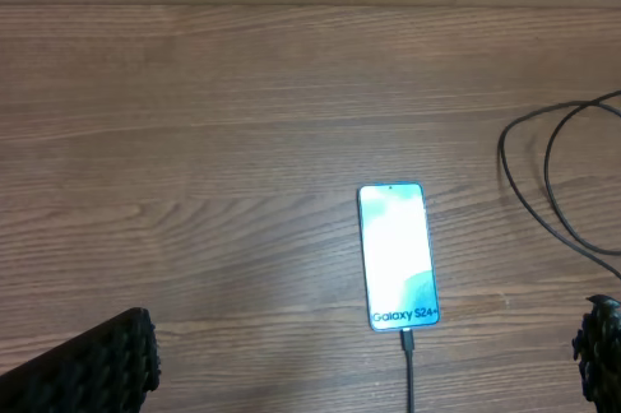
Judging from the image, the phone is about 0.155 meters long.
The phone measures 0.074 meters across.
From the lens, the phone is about 0.452 meters away.
